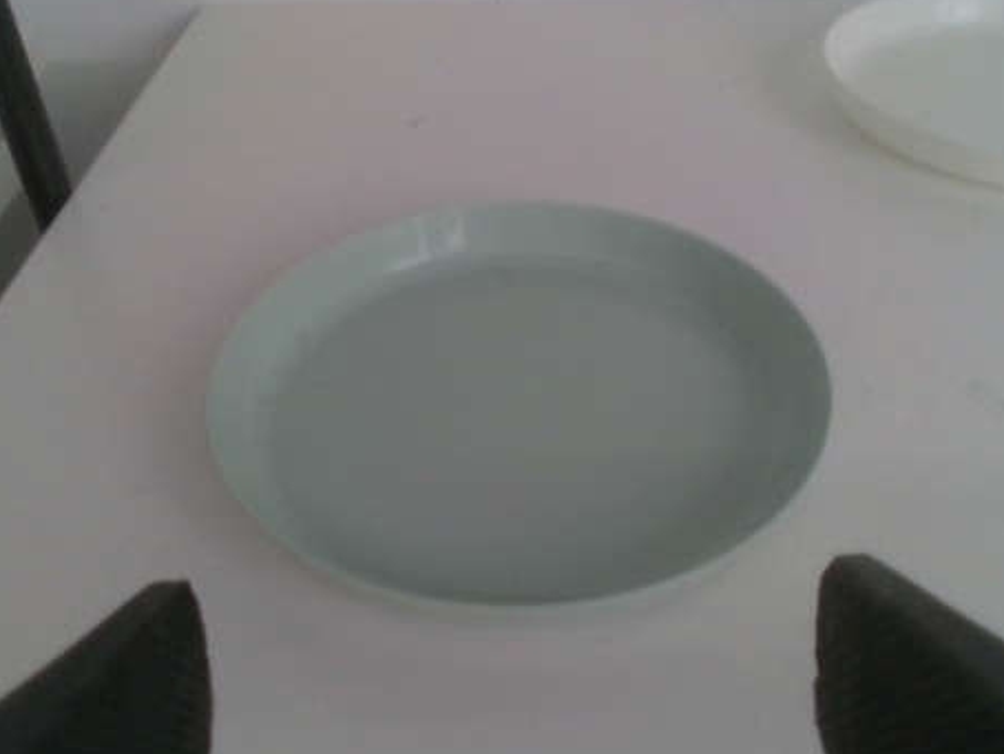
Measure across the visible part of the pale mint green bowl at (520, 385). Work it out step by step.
True span ~ 19.0 cm
Edge pixels: (208, 404), (828, 404)
Apparent span = 828 - 208 = 620 px
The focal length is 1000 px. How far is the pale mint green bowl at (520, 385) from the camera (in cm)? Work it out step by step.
Depth = focal length * true span / apparent span = 1000 * 19.0 / 620 = 30.6 cm
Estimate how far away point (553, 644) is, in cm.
26.0
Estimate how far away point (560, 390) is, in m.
0.331
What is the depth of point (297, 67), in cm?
53.8
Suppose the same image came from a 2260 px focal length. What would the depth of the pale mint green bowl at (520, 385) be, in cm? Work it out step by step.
Depth = focal length * true span / apparent span = 2260 * 19.0 / 620 = 69.3 cm
